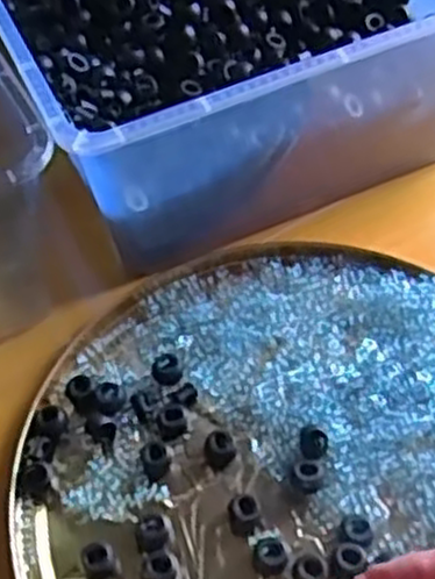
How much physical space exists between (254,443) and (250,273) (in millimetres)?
113

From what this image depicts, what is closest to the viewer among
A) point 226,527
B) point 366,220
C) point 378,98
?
point 226,527

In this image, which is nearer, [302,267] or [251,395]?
[251,395]

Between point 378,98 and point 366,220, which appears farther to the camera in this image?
point 366,220

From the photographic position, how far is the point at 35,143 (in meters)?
0.401

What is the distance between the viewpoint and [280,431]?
45.9 centimetres

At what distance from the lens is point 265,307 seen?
0.504 m

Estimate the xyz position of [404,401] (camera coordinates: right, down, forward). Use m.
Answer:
(0.100, 0.060, 0.460)

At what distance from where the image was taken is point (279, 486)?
0.442 metres

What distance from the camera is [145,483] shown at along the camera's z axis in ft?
1.465

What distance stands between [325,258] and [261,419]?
4.60 inches

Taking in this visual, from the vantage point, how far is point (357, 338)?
487 millimetres

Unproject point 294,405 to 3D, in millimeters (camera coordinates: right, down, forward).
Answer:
(42, 63, 464)

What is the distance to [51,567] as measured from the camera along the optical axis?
0.432 metres

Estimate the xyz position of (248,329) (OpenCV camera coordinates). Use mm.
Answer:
(18, 23, 494)

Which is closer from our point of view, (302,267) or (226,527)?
(226,527)

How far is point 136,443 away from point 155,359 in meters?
0.048

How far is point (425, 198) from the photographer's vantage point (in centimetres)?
60.7

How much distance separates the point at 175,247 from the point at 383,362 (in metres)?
0.141

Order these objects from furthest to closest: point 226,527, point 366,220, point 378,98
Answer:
point 366,220 > point 378,98 > point 226,527

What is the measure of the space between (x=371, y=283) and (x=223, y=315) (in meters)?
0.089

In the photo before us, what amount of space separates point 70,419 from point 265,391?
0.362 ft

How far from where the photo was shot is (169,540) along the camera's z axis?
430 millimetres
